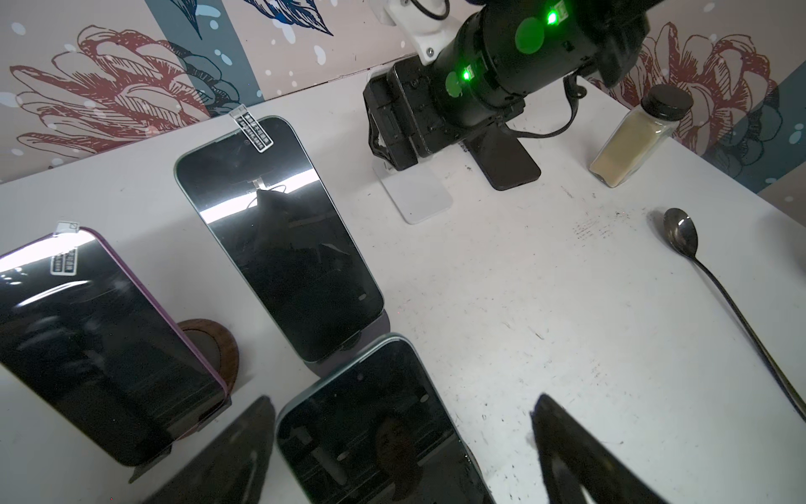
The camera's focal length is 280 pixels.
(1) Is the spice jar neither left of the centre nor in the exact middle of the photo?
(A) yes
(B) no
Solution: A
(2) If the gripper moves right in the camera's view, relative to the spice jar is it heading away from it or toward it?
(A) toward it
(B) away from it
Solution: A
